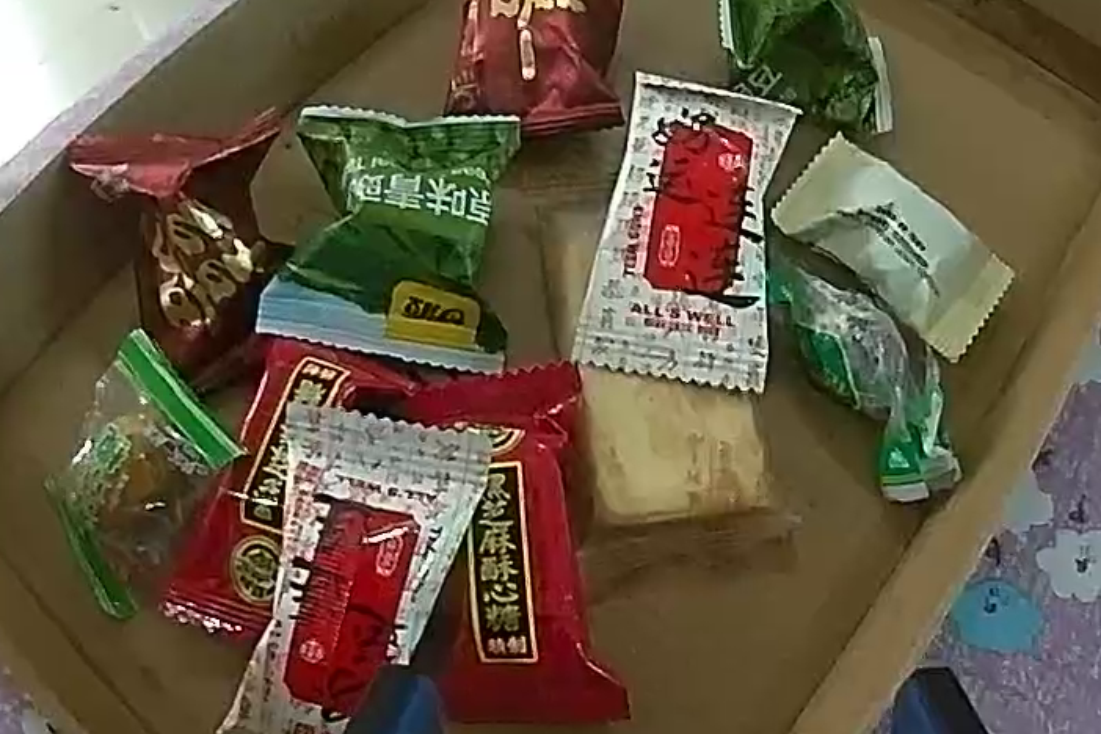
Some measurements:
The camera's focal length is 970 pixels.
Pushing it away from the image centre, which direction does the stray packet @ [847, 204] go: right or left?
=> right
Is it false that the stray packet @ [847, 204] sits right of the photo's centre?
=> no
